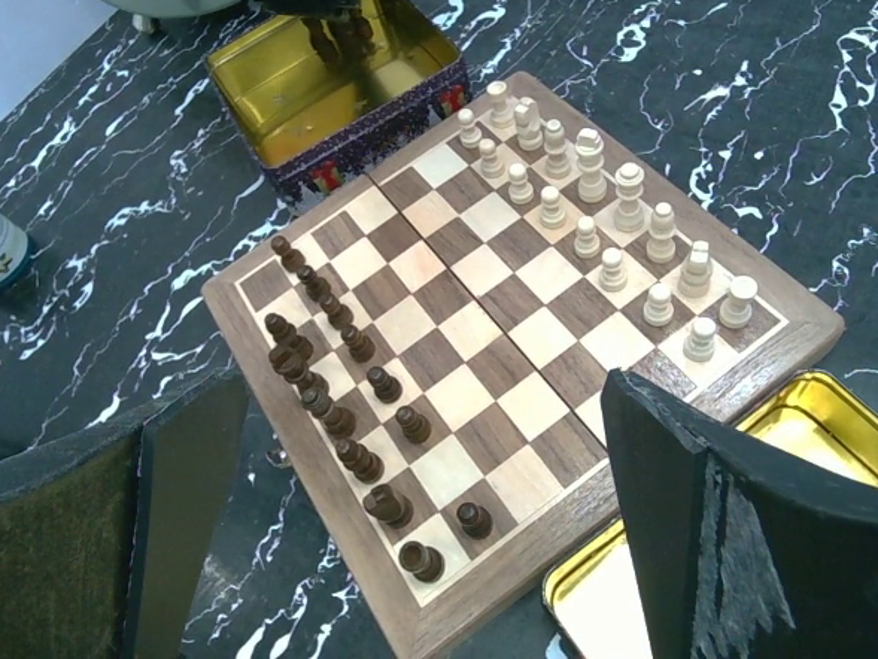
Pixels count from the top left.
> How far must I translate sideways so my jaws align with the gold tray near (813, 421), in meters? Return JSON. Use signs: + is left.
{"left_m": -0.194}
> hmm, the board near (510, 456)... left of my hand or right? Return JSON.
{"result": "right"}
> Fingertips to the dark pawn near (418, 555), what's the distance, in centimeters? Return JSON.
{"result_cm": 18.3}
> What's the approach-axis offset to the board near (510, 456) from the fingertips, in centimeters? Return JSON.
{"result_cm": 7.6}
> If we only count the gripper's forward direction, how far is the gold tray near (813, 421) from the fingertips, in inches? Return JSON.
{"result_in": 3.3}
